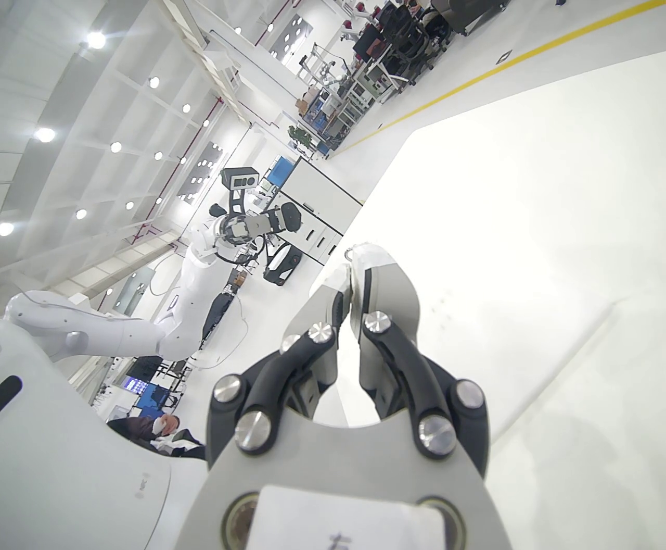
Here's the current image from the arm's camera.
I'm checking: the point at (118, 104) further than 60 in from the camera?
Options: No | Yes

Yes

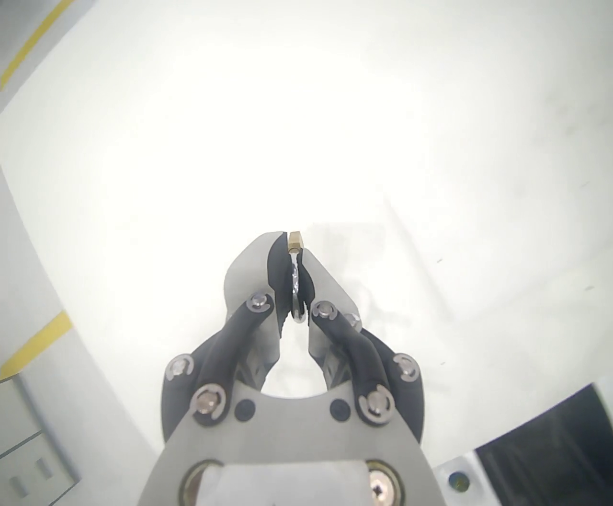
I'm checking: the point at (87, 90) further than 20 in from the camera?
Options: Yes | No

No

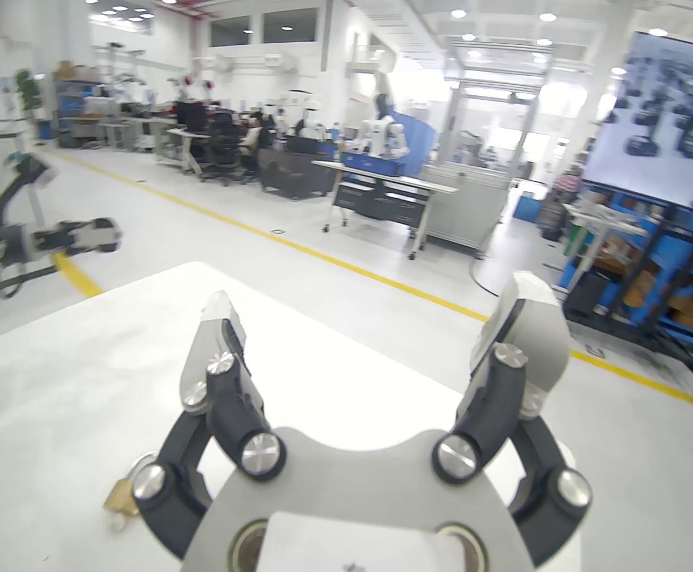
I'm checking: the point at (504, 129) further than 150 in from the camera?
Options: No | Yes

No

